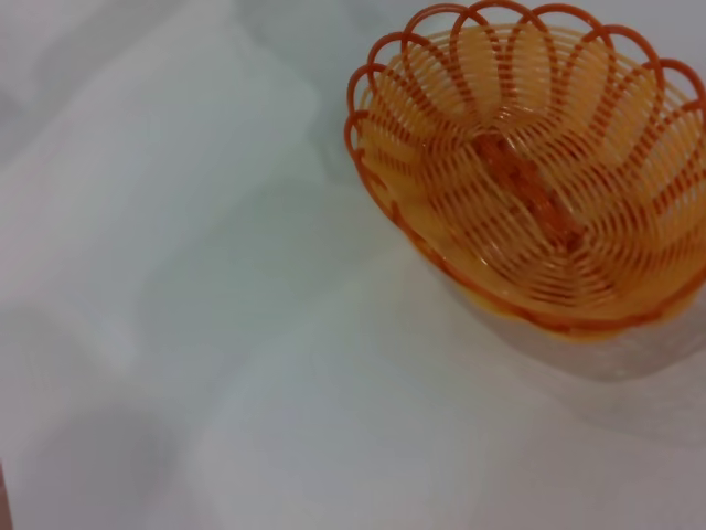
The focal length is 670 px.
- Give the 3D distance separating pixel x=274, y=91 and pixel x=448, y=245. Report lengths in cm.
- roughly 18.4 cm
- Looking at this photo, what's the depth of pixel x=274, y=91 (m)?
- roughly 0.411 m
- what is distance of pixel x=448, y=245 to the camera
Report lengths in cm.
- roughly 28.5 cm
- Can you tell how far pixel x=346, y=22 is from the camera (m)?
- roughly 0.437 m
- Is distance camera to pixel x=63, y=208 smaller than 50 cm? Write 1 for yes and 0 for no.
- 1
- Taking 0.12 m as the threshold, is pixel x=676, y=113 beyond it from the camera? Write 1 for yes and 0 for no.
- 1
